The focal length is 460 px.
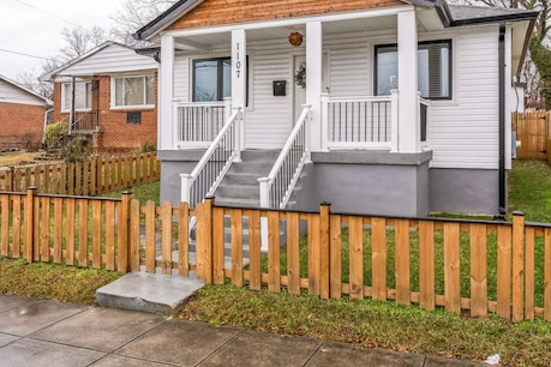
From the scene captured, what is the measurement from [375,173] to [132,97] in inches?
628

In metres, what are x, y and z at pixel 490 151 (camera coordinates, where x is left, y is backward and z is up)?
(-4.47, -9.45, 0.66)

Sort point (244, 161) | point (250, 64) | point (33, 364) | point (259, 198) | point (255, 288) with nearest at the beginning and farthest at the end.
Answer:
point (33, 364) < point (255, 288) < point (259, 198) < point (244, 161) < point (250, 64)

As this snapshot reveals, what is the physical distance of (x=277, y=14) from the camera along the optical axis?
358 inches

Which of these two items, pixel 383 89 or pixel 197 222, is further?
pixel 383 89

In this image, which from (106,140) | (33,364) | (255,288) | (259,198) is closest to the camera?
(33,364)

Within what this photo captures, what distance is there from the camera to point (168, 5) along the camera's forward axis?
29295mm

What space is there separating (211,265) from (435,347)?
273 cm

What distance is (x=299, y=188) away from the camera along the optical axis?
8.09 m

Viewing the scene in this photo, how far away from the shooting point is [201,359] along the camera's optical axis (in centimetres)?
403

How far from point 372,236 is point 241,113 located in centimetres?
521

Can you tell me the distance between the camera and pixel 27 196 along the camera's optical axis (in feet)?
22.1

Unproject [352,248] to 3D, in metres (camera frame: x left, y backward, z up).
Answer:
(-0.83, -5.02, -0.70)

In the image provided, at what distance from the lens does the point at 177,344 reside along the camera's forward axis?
171 inches

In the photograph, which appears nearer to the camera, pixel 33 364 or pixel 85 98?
pixel 33 364

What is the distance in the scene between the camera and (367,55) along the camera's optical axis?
10.2 meters

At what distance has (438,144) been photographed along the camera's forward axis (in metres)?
9.81

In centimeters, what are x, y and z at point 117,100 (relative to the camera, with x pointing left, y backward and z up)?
(735, -2172, 390)

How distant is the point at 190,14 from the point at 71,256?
5785mm

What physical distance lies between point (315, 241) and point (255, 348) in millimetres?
1380

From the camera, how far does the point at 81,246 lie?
6.42 m

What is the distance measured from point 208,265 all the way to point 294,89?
21.1 ft

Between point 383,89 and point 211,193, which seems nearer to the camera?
point 211,193
